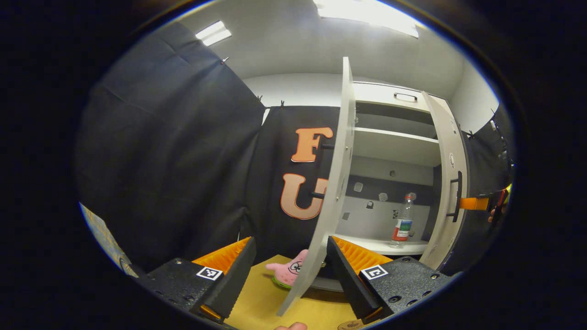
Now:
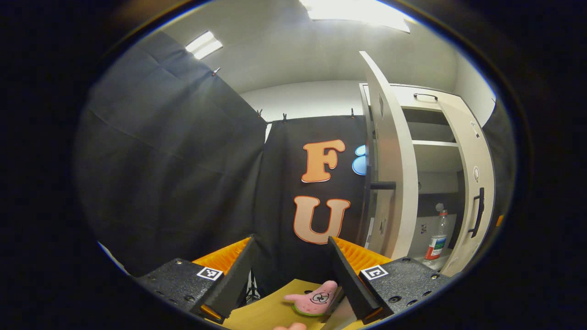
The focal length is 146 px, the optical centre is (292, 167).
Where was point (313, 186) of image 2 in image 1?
[301, 166]
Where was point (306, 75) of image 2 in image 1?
[307, 66]
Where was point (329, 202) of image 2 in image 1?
[313, 181]
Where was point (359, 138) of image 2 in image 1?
hidden
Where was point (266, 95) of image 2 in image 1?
[267, 82]
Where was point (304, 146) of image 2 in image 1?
[297, 131]
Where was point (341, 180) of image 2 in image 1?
[326, 162]
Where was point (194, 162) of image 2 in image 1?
[200, 138]
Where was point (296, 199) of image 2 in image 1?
[285, 176]
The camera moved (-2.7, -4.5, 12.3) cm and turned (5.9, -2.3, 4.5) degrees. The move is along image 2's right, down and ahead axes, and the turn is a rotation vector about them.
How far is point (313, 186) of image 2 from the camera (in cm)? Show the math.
Match in image 1: (301, 166)
Lens distortion: small
Without the rotation = (301, 166) rotated by (-5.9, 2.3, -4.5) degrees = (307, 180)
Shift in x = 307 − 313 = -6 px, too small to triangulate
Estimated depth ≈ 92.1 cm
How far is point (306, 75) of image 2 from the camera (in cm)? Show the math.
Match in image 1: (307, 66)
Lens distortion: too large to triangulate
Estimated depth ≈ 161.9 cm
